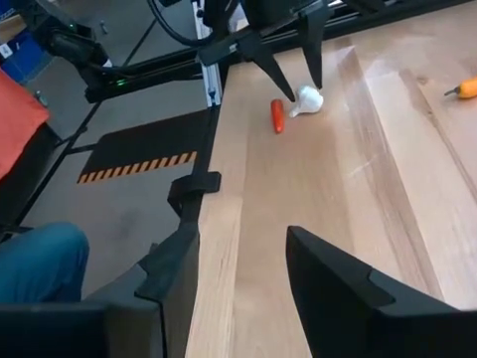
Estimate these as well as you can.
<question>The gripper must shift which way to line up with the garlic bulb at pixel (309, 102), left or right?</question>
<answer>For the garlic bulb at pixel (309, 102), it's right.</answer>
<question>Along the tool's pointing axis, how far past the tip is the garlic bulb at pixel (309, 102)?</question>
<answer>0.272 metres ahead.</answer>
